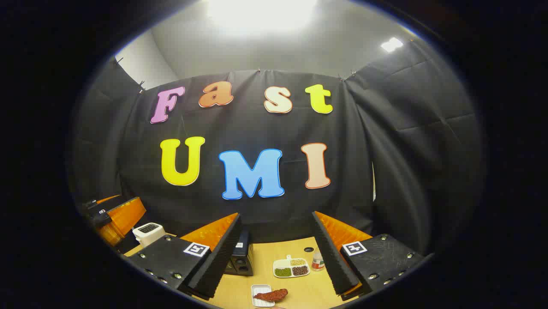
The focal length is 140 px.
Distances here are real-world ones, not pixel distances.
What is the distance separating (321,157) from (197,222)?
856 mm

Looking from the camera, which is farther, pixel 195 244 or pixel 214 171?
pixel 214 171

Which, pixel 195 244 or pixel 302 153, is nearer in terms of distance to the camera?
pixel 195 244

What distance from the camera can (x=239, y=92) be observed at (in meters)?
0.79

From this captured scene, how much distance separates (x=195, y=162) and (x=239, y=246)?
1.759 feet

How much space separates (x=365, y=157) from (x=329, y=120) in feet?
1.23

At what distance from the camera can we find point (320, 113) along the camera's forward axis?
2.780 feet

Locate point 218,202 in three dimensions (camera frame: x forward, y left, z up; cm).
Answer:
(66.5, 30.2, -27.7)

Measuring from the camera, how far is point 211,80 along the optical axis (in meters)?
0.77

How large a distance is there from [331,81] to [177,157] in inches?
52.63

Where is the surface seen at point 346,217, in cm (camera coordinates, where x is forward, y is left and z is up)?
(71.5, -45.8, -43.3)

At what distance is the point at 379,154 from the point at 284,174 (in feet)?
1.98

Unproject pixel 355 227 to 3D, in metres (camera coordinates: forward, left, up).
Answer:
(0.681, -0.540, -0.523)

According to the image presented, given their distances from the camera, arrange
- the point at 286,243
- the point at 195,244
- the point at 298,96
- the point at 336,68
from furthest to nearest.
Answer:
the point at 336,68, the point at 298,96, the point at 286,243, the point at 195,244

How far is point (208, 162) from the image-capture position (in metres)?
0.69

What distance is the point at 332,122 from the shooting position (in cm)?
84.1

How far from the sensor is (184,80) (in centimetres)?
72.7

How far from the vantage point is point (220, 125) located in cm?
72.7

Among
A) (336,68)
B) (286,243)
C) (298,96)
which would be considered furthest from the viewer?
(336,68)

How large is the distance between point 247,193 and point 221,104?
61.8cm

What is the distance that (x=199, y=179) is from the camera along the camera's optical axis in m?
0.66

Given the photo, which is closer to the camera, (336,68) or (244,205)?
(244,205)

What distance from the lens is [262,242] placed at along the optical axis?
0.67 metres
